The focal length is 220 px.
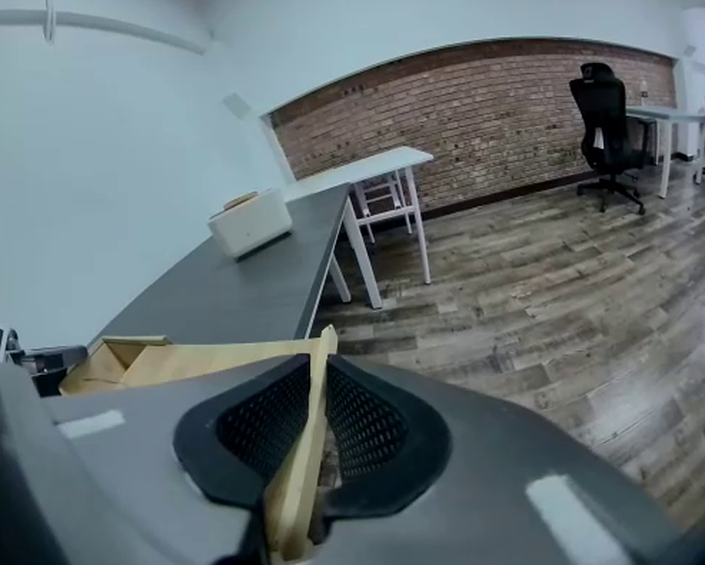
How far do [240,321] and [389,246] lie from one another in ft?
5.21

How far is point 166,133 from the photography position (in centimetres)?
69.9

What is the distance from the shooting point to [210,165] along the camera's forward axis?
1.01 metres

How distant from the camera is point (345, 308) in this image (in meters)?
1.36

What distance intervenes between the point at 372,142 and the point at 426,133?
1.499ft

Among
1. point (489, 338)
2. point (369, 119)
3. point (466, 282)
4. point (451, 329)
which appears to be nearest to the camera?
point (489, 338)

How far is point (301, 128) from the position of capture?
151.5 cm

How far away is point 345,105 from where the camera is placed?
139.6cm

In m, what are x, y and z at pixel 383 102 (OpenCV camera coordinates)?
(0.291, -1.403, 1.372)

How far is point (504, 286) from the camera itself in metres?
1.08

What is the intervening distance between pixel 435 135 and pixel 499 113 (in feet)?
2.00

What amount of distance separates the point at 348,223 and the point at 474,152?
1457 mm

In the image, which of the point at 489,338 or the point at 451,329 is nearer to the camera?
the point at 489,338

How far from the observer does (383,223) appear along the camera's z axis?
2.00 meters

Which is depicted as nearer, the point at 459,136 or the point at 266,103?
the point at 266,103

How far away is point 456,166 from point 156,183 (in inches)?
83.00

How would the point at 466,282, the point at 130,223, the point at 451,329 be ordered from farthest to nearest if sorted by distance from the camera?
the point at 466,282 > the point at 451,329 > the point at 130,223

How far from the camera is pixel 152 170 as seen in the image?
25.39 inches

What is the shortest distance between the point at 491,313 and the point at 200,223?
1.53 meters

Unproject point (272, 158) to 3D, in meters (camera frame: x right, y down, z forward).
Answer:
(-0.634, -1.003, 1.491)

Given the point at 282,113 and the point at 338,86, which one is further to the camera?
the point at 282,113

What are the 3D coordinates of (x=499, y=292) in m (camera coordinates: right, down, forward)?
(0.782, 0.068, 1.065)

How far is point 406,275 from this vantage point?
1.43 meters
